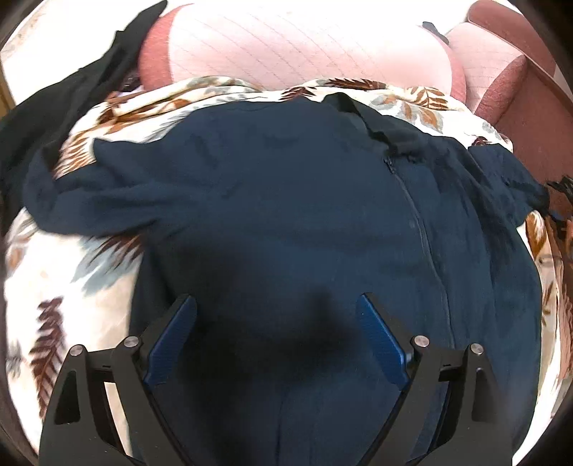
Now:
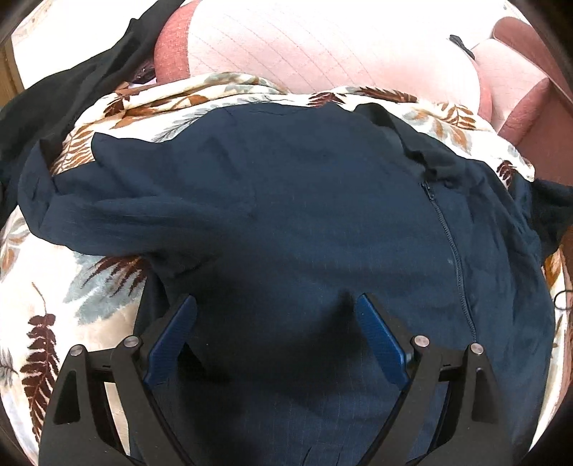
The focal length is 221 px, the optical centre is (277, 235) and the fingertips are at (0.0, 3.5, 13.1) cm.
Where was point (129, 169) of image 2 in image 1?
[123, 166]
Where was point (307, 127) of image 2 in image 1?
[278, 119]
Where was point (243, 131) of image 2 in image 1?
[221, 127]
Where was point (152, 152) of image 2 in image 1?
[145, 151]
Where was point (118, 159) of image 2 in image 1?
[115, 159]
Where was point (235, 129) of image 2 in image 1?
[214, 126]
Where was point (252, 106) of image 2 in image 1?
[229, 105]
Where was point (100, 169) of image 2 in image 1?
[99, 168]
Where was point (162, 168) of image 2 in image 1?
[154, 164]
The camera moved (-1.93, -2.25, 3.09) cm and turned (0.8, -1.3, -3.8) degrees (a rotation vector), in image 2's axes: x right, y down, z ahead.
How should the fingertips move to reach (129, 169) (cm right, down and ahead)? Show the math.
Same point in image 1: (123, 166)
Lens distortion: too large to triangulate
Estimated depth ≈ 14.5 cm
Right of the camera ≈ -12.1 cm
Down from the camera ≈ -5.5 cm
Offset = (right, down, depth) − fingertips = (-12.1, -5.5, 14.5) − (0.0, 3.5, 13.1) = (-12.1, -9.0, 1.4) cm
Between the fingers? no
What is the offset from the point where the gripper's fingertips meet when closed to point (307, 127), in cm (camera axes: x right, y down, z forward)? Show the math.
Same point in image 1: (278, 119)
Lens distortion: too large to triangulate
Estimated depth ≈ 20.0 cm
Right of the camera ≈ 2.9 cm
Down from the camera ≈ -10.8 cm
Offset = (right, down, depth) − fingertips = (2.9, -10.8, 20.0) − (0.0, 3.5, 13.1) = (2.9, -14.3, 6.9) cm
Between the fingers? no
